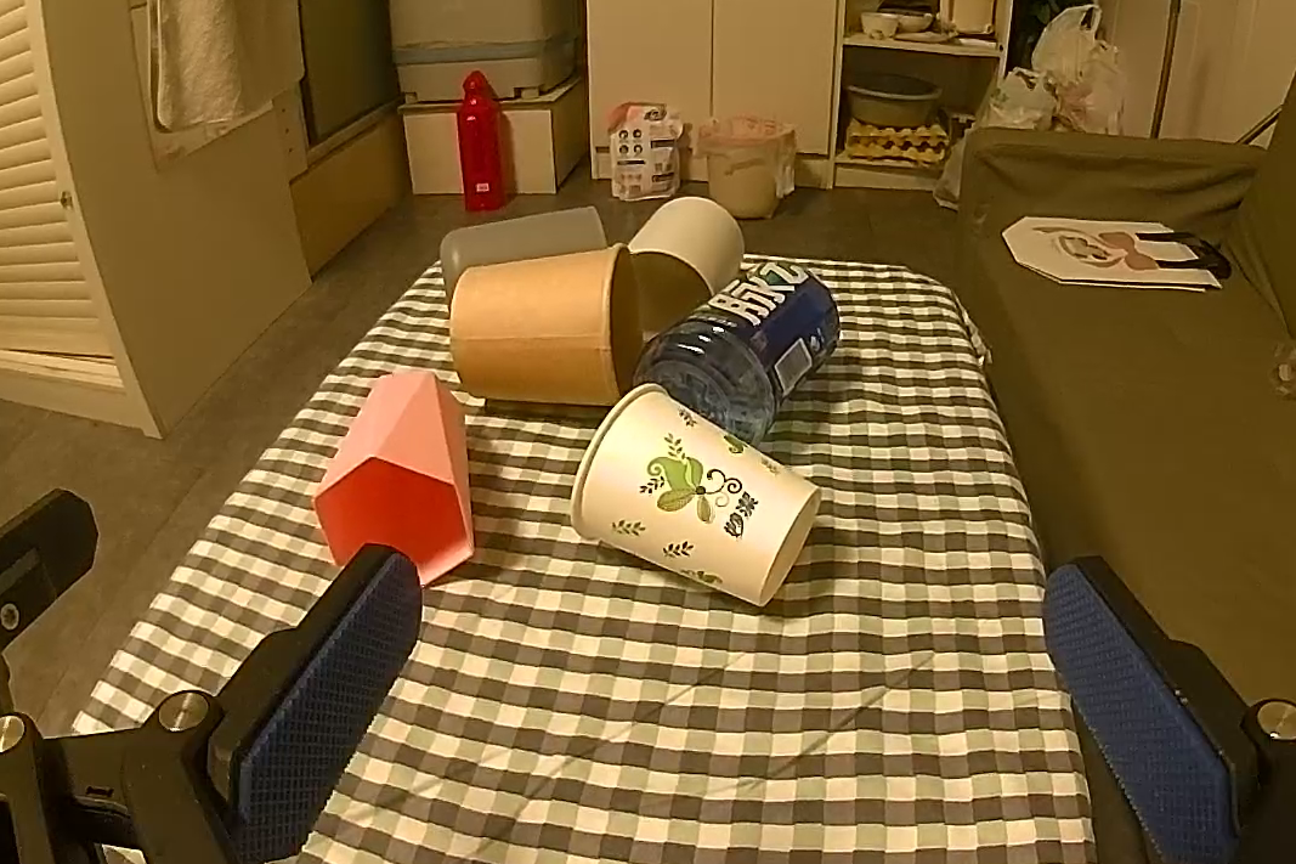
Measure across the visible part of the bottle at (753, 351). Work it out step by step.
Actual span ≈ 5.9 cm
Edge pixels: (700, 309), (796, 385)
Span in pixels = sqrt((796 - 700)^2 + (385 - 309)^2) = 122 px
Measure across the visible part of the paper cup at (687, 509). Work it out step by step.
Actual span ≈ 5.9 cm
Edge pixels: (655, 566), (730, 435)
Span in pixels = sqrt((730 - 655)^2 + (566 - 435)^2) = 151 px
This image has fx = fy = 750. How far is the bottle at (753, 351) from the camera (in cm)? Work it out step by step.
Depth = focal length * actual span / span in pixels = 750 * 5.9 / 122 = 36.3 cm
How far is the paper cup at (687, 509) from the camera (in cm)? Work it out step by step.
Depth = focal length * actual span / span in pixels = 750 * 5.9 / 151 = 29.3 cm
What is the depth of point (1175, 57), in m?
1.514
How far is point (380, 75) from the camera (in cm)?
190.0
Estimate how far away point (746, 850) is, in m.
0.198
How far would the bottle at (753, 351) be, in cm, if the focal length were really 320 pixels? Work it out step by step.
Depth = focal length * actual span / span in pixels = 320 * 5.9 / 122 = 15.5 cm
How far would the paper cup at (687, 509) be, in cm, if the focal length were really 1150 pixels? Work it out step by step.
Depth = focal length * actual span / span in pixels = 1150 * 5.9 / 151 = 44.9 cm
